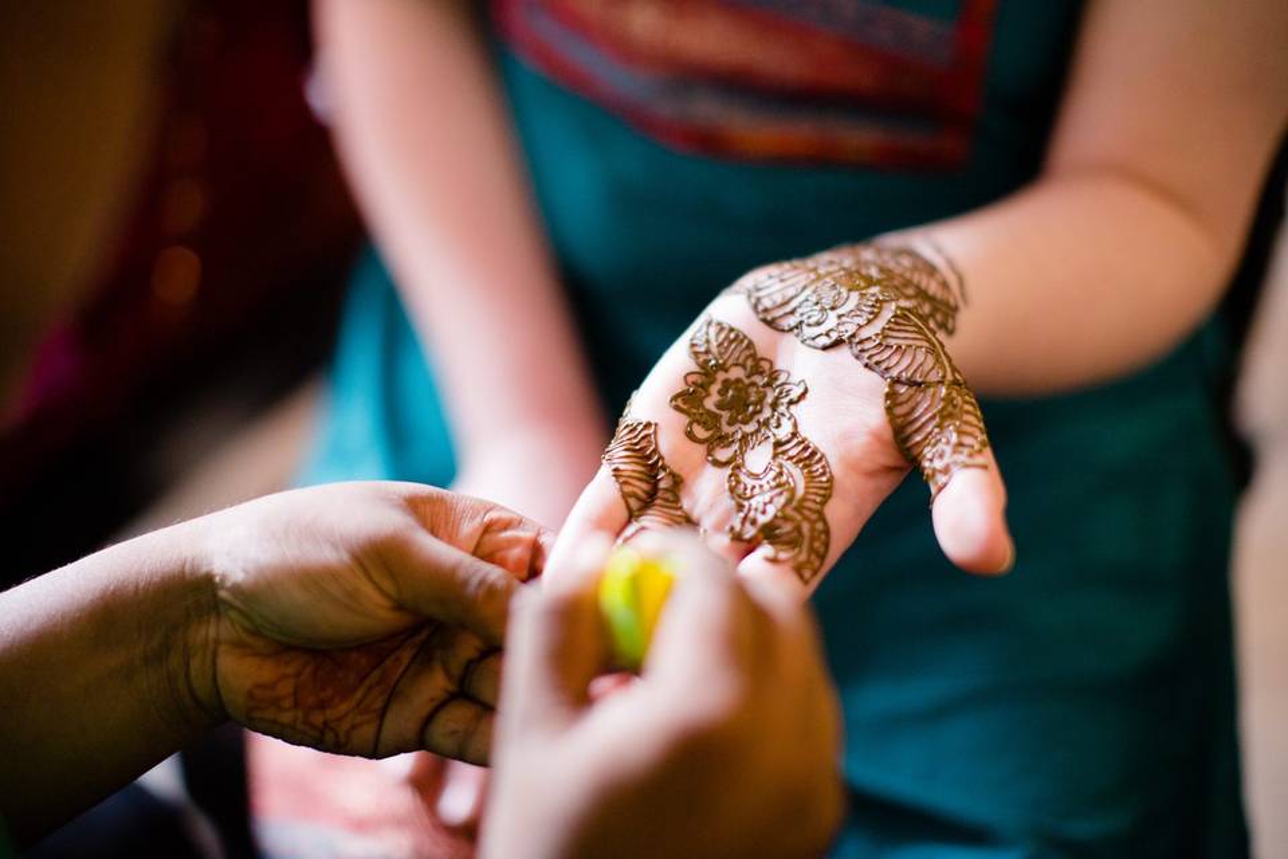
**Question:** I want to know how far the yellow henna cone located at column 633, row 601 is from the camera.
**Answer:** 33.1 centimeters

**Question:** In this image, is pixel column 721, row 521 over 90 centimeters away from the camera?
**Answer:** No

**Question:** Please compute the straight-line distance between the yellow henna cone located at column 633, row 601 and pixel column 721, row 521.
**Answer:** 6.2 centimeters

